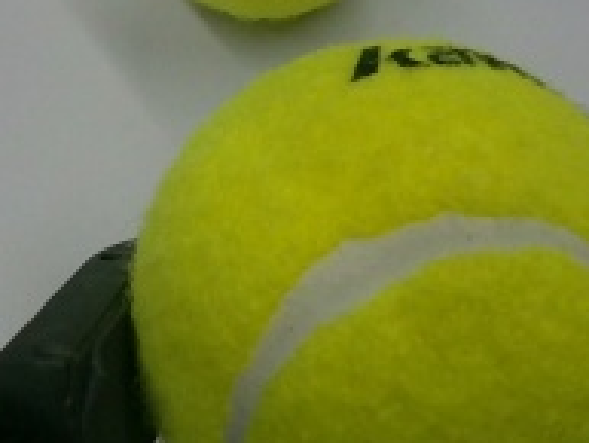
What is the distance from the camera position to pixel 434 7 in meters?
0.190

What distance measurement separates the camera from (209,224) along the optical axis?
0.066 metres

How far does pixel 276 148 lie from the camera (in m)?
0.065

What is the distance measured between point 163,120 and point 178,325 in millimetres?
111

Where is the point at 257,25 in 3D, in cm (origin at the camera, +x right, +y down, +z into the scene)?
(-1.0, -5.4, 18.5)

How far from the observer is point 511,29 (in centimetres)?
18.8

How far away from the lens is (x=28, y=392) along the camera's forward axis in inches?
2.60

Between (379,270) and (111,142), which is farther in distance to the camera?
(111,142)

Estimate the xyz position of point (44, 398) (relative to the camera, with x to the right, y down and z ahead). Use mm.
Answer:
(-24, 17, 66)

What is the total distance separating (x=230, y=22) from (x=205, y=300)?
13.6 cm

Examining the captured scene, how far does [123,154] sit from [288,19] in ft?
0.196

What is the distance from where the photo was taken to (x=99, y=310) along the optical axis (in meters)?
0.076

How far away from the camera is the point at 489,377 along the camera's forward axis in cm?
5.7

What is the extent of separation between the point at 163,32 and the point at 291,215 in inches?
5.37

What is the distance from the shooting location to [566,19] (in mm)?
190

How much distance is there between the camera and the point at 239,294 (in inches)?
2.44

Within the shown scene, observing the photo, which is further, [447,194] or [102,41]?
[102,41]

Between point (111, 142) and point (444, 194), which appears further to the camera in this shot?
point (111, 142)

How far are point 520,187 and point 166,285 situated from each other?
0.118ft

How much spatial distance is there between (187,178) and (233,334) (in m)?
0.018

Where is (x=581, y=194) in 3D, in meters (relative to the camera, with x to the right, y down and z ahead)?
(0.027, -0.003, 0.060)
